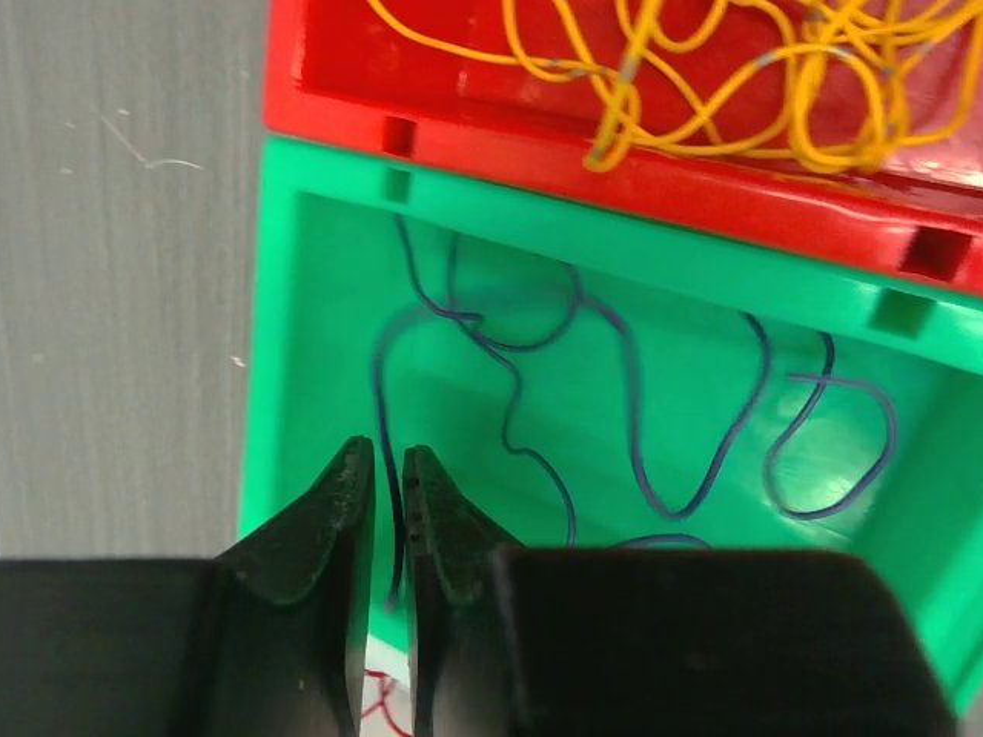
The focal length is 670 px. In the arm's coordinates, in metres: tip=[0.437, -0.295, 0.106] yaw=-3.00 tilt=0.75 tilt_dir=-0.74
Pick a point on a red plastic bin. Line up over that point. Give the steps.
Red plastic bin: pixel (936, 221)
Where the gripper would land: (515, 361)
Gap right in the picture ≈ 0.089 m
Gap up in the picture ≈ 0.056 m
Picture right, in the arm's axes = (cos(yaw), sin(yaw)) = (cos(-3.00), sin(-3.00)) = (-0.990, -0.141)
Picture up, in the arm's axes = (-sin(yaw), cos(yaw)) = (0.141, -0.990)
Move = gap right * picture right + gap up * picture up = 0.089 * (-0.990, -0.141) + 0.056 * (0.141, -0.990) = (-0.080, -0.068) m
Target = tip + move = (0.437, -0.295) + (-0.080, -0.068) = (0.357, -0.363) m
Distance to move = sqrt((-0.080)^2 + (-0.068)^2) = 0.105 m
Already lined up (within 0.02 m)? 0.105 >= 0.02, so no
